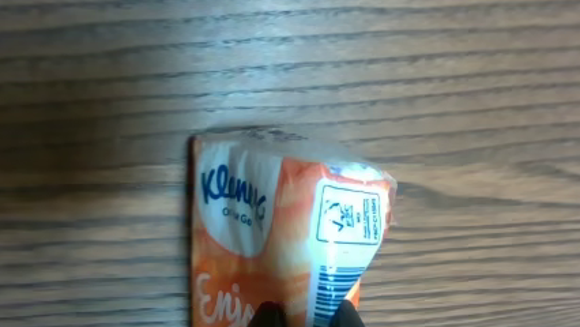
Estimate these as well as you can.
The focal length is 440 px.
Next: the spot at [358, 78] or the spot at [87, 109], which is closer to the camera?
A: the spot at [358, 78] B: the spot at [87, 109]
B
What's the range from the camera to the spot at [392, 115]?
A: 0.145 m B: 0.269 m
A
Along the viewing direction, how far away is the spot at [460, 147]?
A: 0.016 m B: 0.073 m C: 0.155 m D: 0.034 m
C
